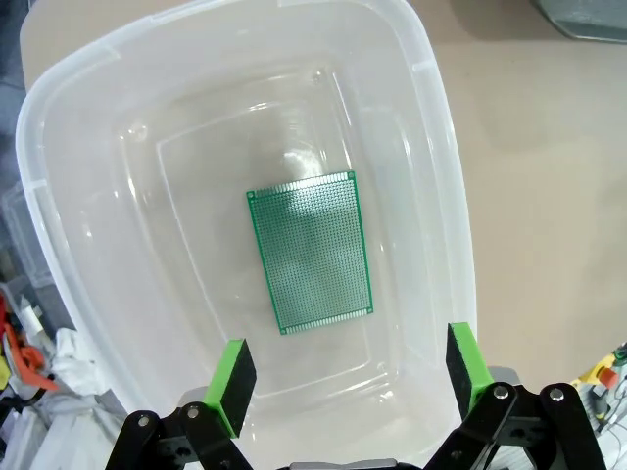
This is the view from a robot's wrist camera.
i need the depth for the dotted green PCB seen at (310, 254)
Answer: 274mm
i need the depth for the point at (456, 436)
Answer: 71mm
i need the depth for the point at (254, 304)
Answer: 278mm
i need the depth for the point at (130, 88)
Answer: 192mm
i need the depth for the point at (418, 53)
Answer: 152mm
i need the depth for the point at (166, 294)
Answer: 264mm
